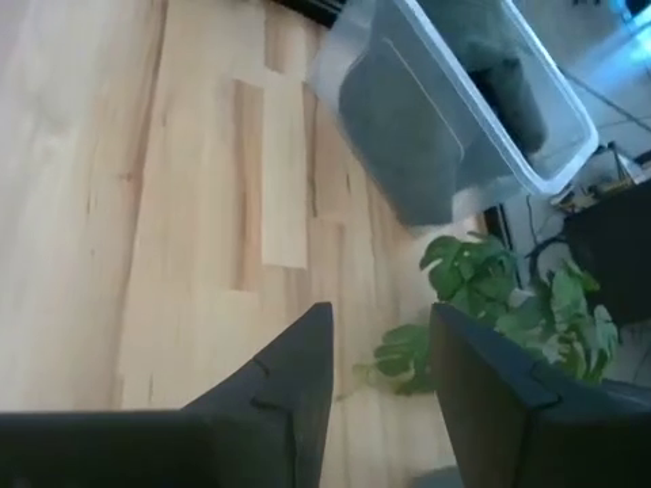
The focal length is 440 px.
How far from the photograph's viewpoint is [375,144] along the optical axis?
1.428 feet

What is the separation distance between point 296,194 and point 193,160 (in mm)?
92

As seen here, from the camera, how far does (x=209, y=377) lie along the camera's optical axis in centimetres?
29.6

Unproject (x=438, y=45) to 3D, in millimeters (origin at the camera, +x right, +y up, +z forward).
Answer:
(88, 154, 336)

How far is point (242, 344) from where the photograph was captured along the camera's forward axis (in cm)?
31.6

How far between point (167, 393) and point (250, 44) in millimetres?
332

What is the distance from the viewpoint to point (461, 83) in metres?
0.338

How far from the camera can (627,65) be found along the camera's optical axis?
4.168 meters

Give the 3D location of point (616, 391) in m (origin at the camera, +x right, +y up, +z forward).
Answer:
(0.851, -0.431, 1.236)

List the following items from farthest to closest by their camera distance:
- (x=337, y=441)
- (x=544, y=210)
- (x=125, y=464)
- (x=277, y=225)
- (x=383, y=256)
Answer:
(x=544, y=210)
(x=383, y=256)
(x=277, y=225)
(x=337, y=441)
(x=125, y=464)

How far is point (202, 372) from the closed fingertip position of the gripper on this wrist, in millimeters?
221

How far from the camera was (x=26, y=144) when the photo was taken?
0.293 meters

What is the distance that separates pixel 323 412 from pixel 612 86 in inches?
180.81

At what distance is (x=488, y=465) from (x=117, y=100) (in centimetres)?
35.6

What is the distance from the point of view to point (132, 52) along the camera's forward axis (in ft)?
1.191

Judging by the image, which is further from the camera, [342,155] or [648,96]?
[648,96]

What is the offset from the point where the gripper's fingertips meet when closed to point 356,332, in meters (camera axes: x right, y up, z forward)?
(0.011, -0.056, 0.262)

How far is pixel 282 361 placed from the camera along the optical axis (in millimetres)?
73

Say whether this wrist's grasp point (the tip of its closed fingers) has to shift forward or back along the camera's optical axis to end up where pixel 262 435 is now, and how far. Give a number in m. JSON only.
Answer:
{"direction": "back", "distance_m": 0.065}

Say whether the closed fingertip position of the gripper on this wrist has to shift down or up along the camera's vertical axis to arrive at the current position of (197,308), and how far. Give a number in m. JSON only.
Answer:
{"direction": "down", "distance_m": 0.026}

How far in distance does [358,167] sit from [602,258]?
209.4cm

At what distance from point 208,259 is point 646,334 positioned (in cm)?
269.6

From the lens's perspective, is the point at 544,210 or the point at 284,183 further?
the point at 544,210

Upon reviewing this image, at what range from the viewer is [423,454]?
0.358m

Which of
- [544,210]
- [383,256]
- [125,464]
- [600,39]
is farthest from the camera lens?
[600,39]

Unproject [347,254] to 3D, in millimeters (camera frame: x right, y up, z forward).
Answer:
(21, -9, 399)

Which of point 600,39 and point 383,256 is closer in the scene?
point 383,256
